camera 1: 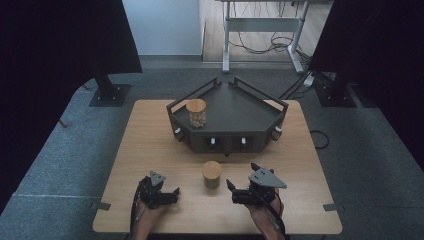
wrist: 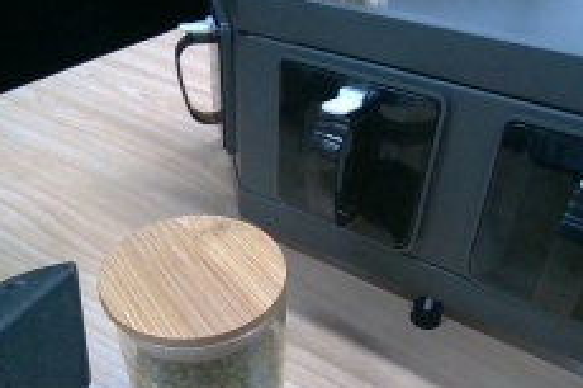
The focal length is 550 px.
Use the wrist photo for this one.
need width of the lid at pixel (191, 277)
6.5 centimetres
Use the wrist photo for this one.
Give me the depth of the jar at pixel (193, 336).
17.4 centimetres
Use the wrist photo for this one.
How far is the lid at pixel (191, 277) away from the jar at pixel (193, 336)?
2.7 centimetres
